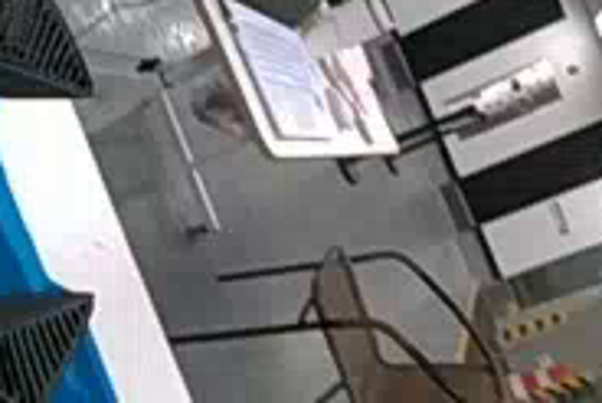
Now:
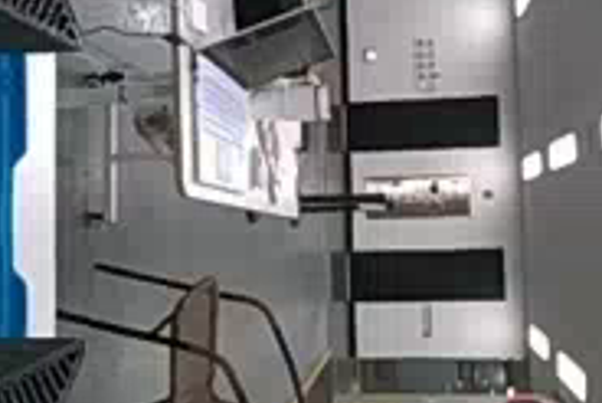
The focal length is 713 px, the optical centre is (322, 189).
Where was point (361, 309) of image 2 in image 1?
[489, 230]
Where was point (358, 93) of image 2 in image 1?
[404, 23]
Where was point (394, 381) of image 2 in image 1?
[548, 289]
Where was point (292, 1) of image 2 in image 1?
out of view
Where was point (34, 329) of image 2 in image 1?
[139, 357]
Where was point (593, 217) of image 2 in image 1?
out of view
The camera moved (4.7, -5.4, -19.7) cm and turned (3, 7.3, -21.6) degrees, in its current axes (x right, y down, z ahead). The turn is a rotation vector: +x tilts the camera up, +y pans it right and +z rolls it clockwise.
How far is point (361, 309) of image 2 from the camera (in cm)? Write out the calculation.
In image 1: (489, 230)
Lens distortion: small
Corrected for the turn = (489, 230) rotated by (-3, -7.3, 21.6) degrees = (365, 307)
Shift in x = 365 - 361 = 4 px, too small to triangulate
Depth by eye ≈ 1008.2 cm
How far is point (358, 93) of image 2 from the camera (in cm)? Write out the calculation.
In image 1: (404, 23)
Lens distortion: small
Corrected for the turn = (404, 23) rotated by (-3, -7.3, 21.6) degrees = (362, 87)
Shift in y = 87 - 93 = -6 px, too small to triangulate
Depth by eye ≈ 915.5 cm
